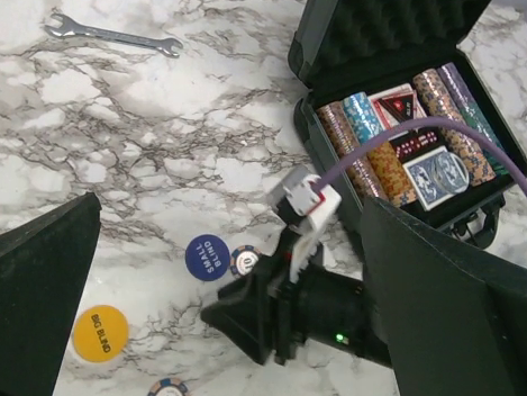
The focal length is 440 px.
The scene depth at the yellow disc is 39.5 cm.
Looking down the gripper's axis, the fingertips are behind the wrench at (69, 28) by 33.7 cm.
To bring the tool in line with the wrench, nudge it left.
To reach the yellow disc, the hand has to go left.
